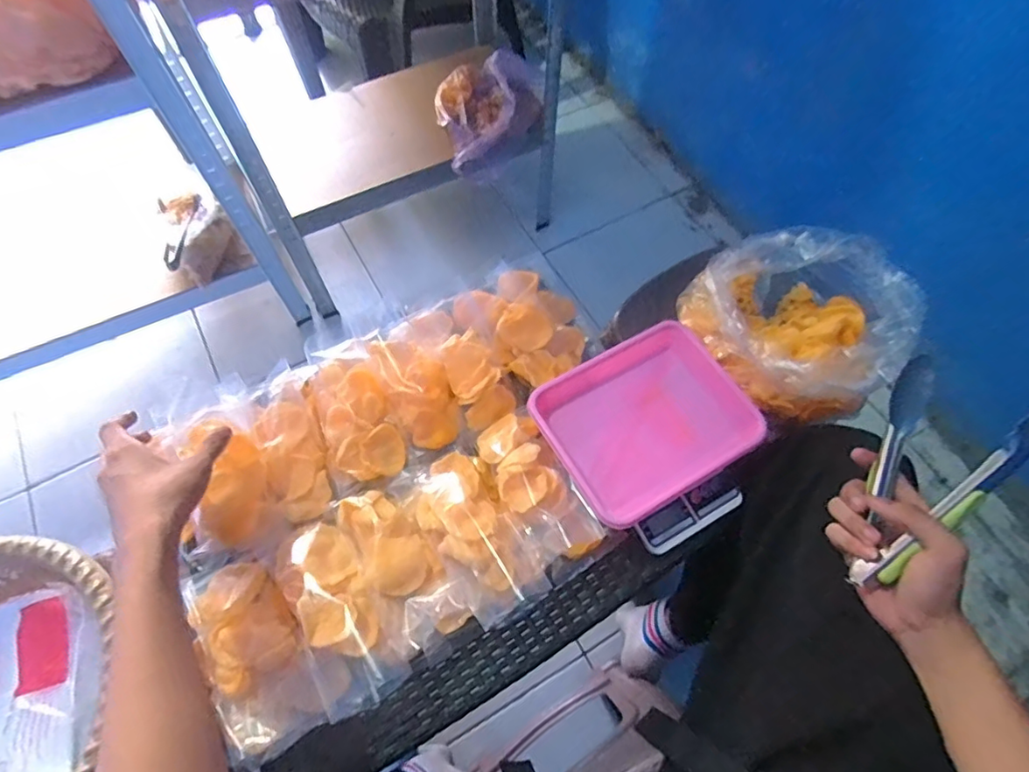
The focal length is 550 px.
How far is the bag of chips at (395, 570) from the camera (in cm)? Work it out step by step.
Opposite edges: (361, 494), (439, 636)
True size: about 16.9 cm
Size in pixels = sqrt((439 - 361)^2 + (636 - 494)^2) = 162 px
Distance from the camera = focal length * true size / size in pixels = 550 * 16.9 / 162 = 57.4 cm
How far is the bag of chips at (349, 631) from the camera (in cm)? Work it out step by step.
Opposite edges: (313, 524), (375, 694)
True size: about 18.3 cm
Size in pixels = sqrt((375 - 313)^2 + (694 - 524)^2) = 181 px
Distance from the camera = focal length * true size / size in pixels = 550 * 18.3 / 181 = 55.6 cm
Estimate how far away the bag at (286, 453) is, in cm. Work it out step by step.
Opposite edges: (281, 372), (301, 523)
True size: about 17.1 cm
Size in pixels = sqrt((301 - 281)^2 + (523 - 372)^2) = 152 px
Distance from the camera = focal length * true size / size in pixels = 550 * 17.1 / 152 = 61.9 cm
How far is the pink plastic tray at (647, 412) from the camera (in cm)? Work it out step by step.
Opposite edges: (565, 470), (726, 372)
True size: about 21.6 cm
Size in pixels = sqrt((726 - 565)^2 + (470 - 372)^2) = 188 px
Distance from the camera = focal length * true size / size in pixels = 550 * 21.6 / 188 = 63.2 cm
